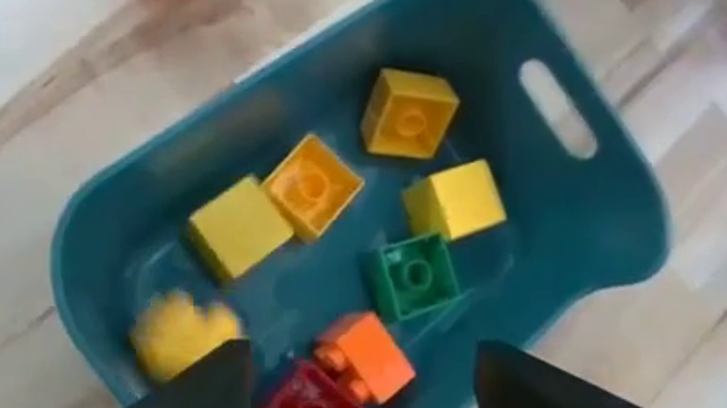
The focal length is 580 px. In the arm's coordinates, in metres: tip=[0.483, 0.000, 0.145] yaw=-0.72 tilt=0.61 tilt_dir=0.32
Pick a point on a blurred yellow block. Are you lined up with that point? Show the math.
Blurred yellow block: at (174, 331)
Where the gripper would land if it went straight down: (223, 362)
Offset right in the image: about -0.024 m
Offset up in the image: about 0.011 m
Image right, in the arm's axes = (cos(yaw), sin(yaw)) = (cos(-0.72), sin(-0.72)) = (0.752, -0.659)
Image up, in the arm's axes = (-sin(yaw), cos(yaw)) = (0.659, 0.752)
Move = offset right * image right + offset up * image up = -0.024 * (0.752, -0.659) + 0.011 * (0.659, 0.752) = (-0.011, 0.024) m
New position = tip + move = (0.483, 0.000) + (-0.011, 0.024) = (0.472, 0.024) m
Length of the move = sqrt((-0.011)^2 + 0.024^2) = 0.026 m
Lined up (within 0.02 m)? 0.026 >= 0.02, so no
